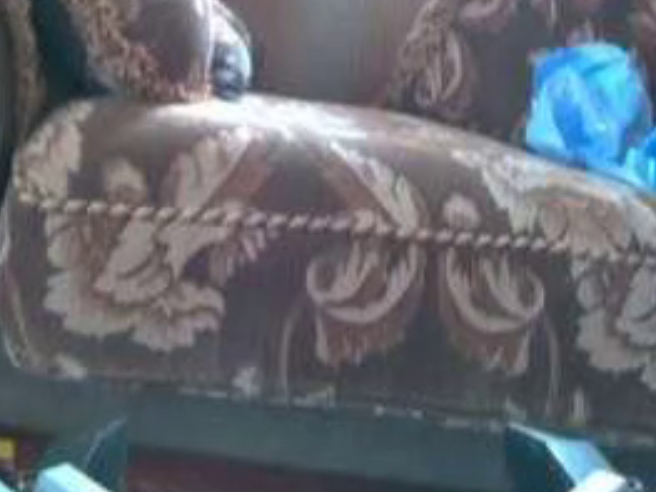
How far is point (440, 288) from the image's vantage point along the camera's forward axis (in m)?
0.935

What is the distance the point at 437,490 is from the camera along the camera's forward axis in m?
1.088

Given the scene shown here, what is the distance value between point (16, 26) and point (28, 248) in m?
0.195

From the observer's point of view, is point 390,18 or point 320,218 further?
point 390,18

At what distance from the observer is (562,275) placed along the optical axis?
38.24 inches

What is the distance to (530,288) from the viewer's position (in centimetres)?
96.1

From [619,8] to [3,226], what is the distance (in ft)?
4.100

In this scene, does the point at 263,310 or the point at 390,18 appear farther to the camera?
the point at 390,18

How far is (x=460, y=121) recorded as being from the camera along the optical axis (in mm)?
1527

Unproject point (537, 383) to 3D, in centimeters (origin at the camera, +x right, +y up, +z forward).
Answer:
(24.2, -11.8, 97.3)

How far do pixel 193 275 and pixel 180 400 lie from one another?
16.9cm

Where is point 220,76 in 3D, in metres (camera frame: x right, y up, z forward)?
(-0.176, 0.210, 1.323)

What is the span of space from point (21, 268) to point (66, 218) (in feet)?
0.202

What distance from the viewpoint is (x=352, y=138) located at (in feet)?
3.239

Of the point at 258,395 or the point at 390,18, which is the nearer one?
the point at 258,395

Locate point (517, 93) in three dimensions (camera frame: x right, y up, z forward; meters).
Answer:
(0.352, 0.214, 1.530)

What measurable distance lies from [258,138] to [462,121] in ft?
2.248

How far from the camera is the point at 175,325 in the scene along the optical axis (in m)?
0.872

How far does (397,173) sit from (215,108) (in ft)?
0.759

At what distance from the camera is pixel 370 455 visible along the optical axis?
41.50 inches

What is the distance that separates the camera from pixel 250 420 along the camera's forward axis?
3.319 feet
